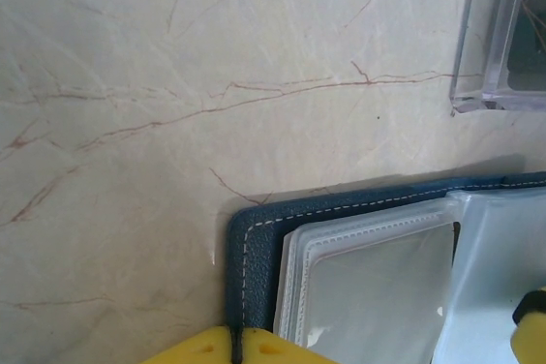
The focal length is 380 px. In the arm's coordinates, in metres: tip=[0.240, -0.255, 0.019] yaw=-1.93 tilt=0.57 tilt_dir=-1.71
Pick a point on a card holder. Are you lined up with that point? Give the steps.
Card holder: at (256, 254)
Spot straight below the gripper: (230, 342)
Offset right in the picture ~ 0.005 m
Offset up in the picture ~ 0.024 m
Picture right, in the arm's axes = (cos(yaw), sin(yaw)) = (cos(-1.93), sin(-1.93)) = (-0.352, -0.936)
Picture up, in the arm's axes = (-sin(yaw), cos(yaw)) = (0.936, -0.352)
Move = offset right * picture right + offset up * picture up = 0.005 * (-0.352, -0.936) + 0.024 * (0.936, -0.352) = (0.021, -0.013) m
Goal = tip + move = (0.240, -0.255) + (0.021, -0.013) = (0.261, -0.268) m
Distance to move = sqrt(0.021**2 + (-0.013)**2) = 0.025 m
Lined up (within 0.02 m)? 0.025 >= 0.02, so no
